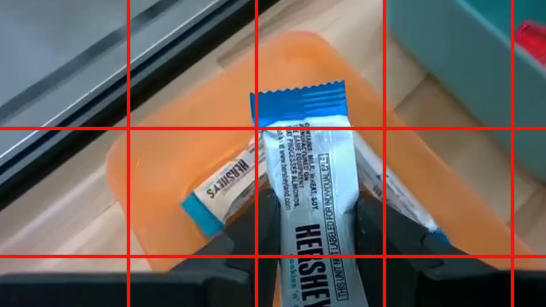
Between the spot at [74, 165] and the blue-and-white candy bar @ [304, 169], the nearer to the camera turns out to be the blue-and-white candy bar @ [304, 169].
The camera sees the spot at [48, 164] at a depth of 23.2 centimetres.
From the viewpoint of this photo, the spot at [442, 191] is 15.4 centimetres away.
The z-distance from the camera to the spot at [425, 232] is 7.4 centimetres.
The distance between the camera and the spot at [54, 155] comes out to 23.1 centimetres.
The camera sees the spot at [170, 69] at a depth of 24.5 centimetres.
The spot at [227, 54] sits 25.3 centimetres from the camera.
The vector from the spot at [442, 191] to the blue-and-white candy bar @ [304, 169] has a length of 9.2 centimetres.
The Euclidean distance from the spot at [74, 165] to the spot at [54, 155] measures 1.4 centimetres.
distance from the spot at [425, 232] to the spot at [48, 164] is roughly 25.1 centimetres
